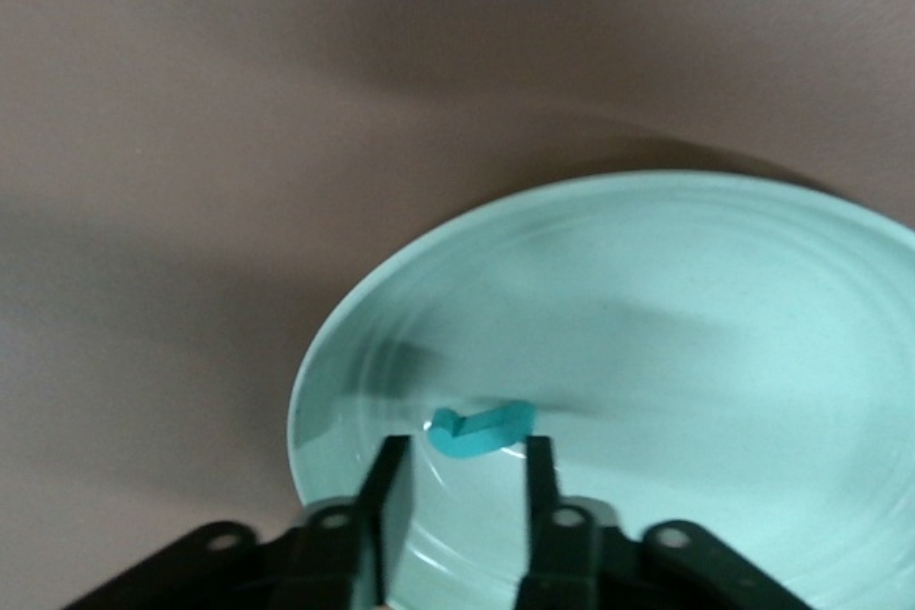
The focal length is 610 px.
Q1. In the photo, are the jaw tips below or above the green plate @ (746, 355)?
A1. Below

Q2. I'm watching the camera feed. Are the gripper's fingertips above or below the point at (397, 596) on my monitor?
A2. Above

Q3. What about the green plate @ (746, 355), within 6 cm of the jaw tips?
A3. No

